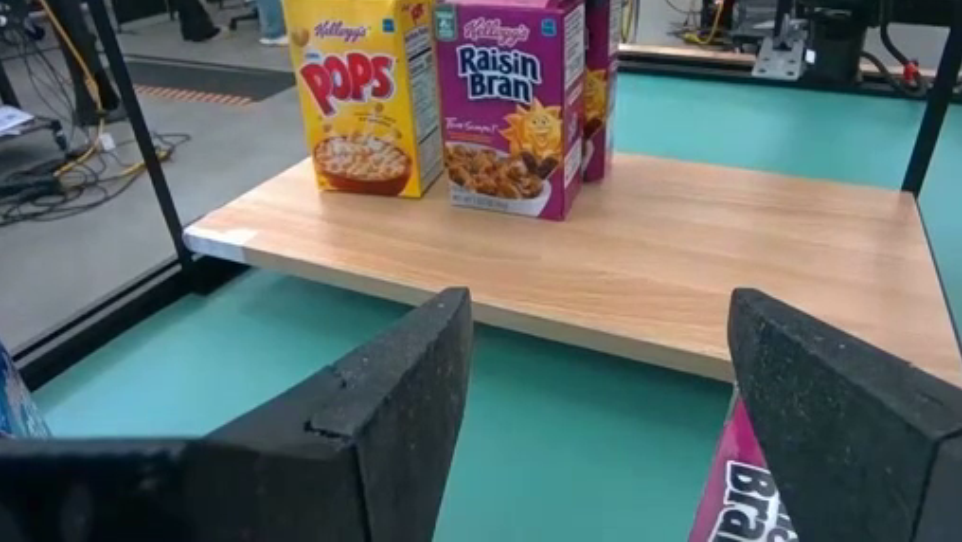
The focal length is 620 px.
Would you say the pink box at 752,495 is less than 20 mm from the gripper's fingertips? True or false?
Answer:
false
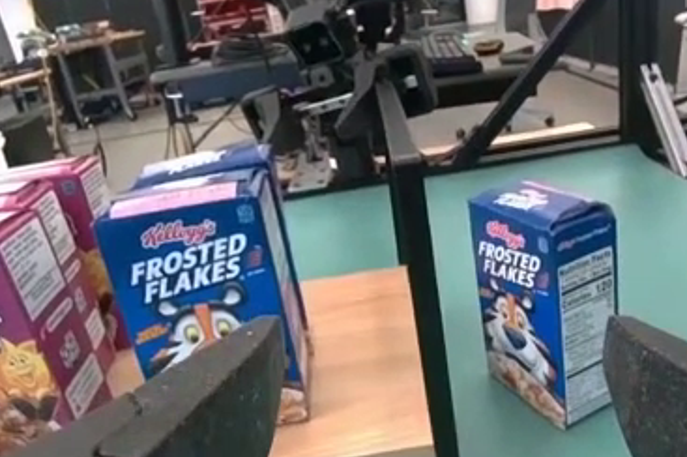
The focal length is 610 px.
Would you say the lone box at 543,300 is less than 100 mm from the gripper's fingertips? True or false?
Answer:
false
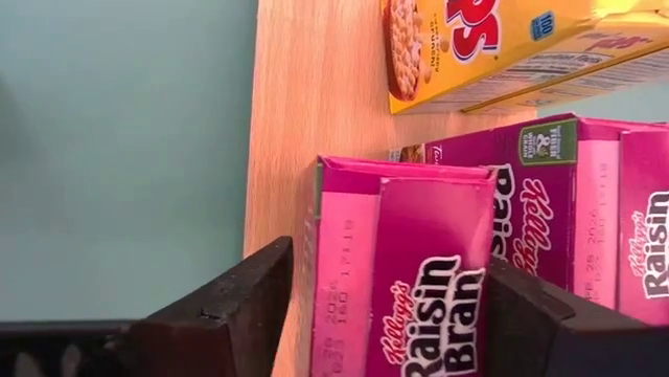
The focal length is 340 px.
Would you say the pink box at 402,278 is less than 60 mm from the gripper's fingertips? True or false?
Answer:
true
